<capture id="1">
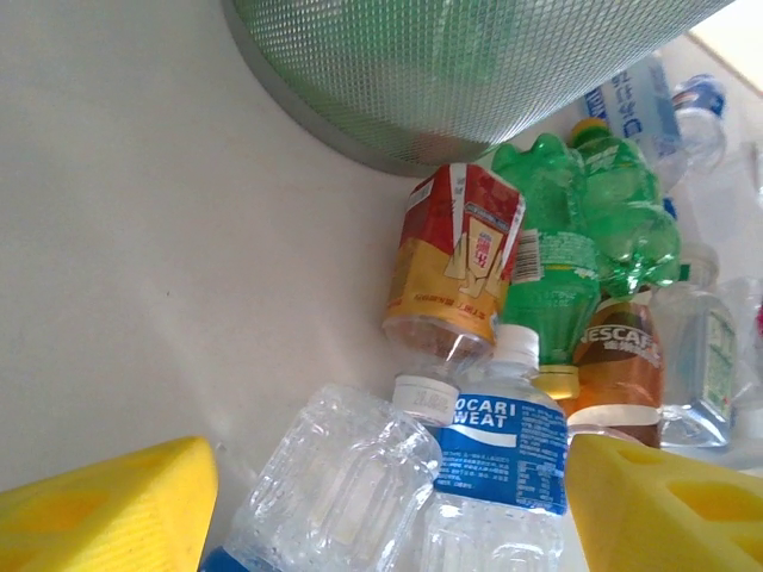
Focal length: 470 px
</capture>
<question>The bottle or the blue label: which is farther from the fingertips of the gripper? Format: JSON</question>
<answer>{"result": "bottle"}</answer>
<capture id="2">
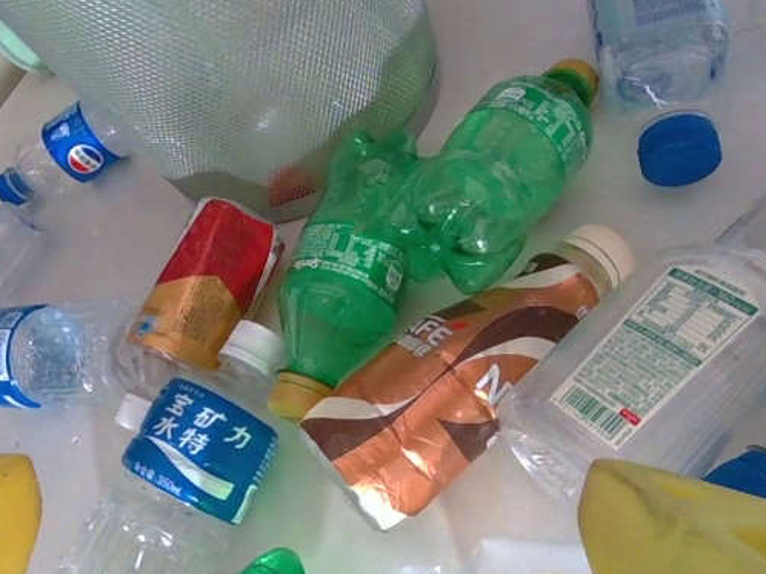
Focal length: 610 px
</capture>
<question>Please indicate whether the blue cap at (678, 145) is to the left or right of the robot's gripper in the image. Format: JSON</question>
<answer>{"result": "right"}</answer>
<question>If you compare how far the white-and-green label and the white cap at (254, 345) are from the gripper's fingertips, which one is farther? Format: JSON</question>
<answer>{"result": "white cap"}</answer>
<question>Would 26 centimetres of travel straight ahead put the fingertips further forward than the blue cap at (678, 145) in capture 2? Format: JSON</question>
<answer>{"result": true}</answer>
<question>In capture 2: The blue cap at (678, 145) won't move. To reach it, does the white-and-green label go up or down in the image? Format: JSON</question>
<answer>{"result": "up"}</answer>
